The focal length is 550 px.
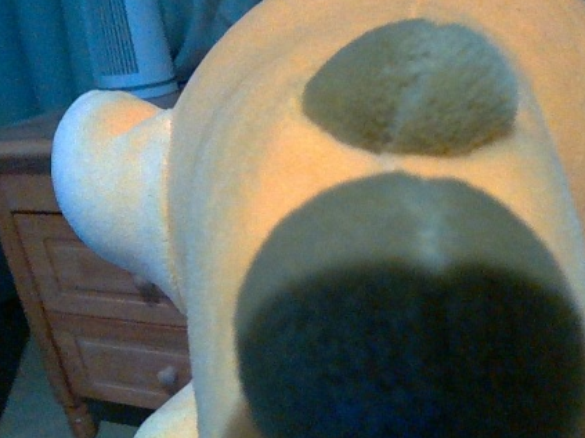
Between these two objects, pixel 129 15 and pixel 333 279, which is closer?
pixel 333 279

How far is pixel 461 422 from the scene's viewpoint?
0.069m

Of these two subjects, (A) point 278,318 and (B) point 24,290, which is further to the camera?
(B) point 24,290

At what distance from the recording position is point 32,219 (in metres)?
0.762

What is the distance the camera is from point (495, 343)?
0.232 ft

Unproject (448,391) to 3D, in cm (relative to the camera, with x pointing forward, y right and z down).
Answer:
(6.8, 2.0, 2.2)

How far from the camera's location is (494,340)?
0.071 m

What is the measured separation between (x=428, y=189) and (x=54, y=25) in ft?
3.791

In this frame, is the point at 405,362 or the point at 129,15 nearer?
the point at 405,362

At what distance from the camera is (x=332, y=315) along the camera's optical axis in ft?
0.231

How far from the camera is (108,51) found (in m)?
0.821

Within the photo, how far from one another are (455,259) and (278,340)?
0.026m

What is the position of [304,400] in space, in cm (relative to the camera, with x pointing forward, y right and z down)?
(7.1, 0.2, 2.4)

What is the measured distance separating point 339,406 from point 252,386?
0.57 inches

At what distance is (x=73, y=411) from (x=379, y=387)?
0.920 meters

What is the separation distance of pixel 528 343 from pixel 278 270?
0.036 metres

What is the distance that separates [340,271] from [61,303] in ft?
2.702

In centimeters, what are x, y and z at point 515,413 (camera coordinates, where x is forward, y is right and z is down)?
(7.1, 3.0, 2.6)

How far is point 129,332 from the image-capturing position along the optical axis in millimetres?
799

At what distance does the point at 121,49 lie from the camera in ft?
2.670

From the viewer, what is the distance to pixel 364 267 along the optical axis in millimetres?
71
